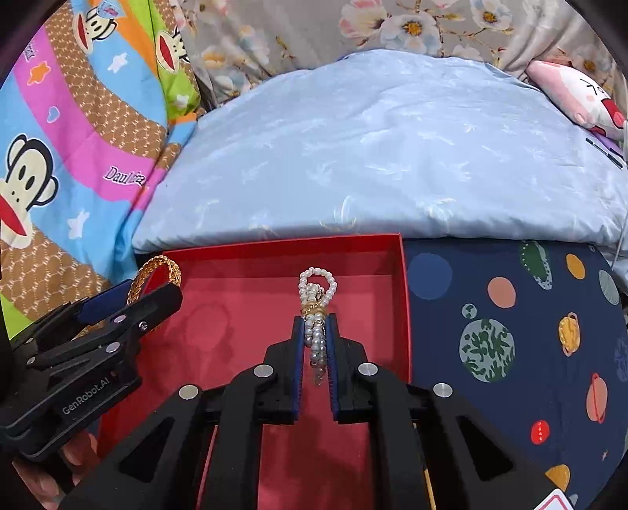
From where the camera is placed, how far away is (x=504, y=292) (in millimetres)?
163

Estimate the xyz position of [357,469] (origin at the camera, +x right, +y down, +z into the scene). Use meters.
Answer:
(0.028, 0.136, 0.116)

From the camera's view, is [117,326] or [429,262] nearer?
[117,326]

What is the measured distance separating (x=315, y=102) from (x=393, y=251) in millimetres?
454

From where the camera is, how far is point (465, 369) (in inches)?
5.48

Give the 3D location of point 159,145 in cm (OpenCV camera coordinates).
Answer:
(-34.6, -26.3, 41.1)

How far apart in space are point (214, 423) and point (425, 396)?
0.070m

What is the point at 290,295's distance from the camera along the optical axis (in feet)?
0.697

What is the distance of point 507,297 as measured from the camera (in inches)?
6.30

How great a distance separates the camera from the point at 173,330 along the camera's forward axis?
0.220m

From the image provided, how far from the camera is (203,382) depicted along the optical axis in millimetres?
180

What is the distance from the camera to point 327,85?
55.1 centimetres

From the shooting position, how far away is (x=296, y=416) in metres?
0.065

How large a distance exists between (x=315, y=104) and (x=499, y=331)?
518 mm

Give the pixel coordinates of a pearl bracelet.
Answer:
(316, 309)

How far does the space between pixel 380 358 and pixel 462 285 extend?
0.309 ft

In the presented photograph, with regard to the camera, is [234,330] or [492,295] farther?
[234,330]

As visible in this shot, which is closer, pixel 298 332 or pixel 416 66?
pixel 298 332
